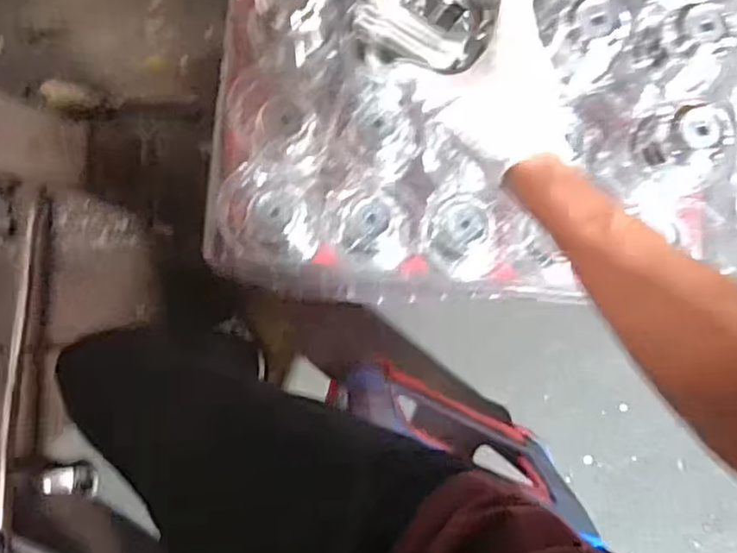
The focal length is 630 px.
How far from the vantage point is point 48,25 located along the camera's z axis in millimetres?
1147

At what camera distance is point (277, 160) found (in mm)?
712

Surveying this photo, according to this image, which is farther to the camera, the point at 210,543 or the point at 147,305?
the point at 147,305

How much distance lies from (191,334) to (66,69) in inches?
21.06

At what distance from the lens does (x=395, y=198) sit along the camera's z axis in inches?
27.73

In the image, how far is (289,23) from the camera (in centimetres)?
66.3

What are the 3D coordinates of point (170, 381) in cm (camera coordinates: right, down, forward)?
(-21.5, 11.4, 68.2)

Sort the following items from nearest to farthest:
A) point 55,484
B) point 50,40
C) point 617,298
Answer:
point 617,298 → point 55,484 → point 50,40

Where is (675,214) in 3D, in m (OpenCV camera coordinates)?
(0.349, -0.071, 0.718)

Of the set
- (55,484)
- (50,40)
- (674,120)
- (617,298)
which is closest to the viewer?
(617,298)

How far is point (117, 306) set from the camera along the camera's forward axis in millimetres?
1094

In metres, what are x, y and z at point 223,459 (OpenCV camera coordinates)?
(-0.163, 0.205, 0.707)

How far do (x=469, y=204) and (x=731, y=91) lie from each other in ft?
0.999

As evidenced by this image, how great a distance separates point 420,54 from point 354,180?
23.8cm

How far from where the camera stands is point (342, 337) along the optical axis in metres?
1.089

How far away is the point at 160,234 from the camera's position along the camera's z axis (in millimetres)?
1072

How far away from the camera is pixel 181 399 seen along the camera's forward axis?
68.8 cm

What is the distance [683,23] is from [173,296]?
0.844 metres

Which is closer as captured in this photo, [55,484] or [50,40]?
[55,484]

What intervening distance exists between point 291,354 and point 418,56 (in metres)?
0.712

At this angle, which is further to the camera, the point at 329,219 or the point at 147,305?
the point at 147,305

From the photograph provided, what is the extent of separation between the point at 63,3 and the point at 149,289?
1.826 ft

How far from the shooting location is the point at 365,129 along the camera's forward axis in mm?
725
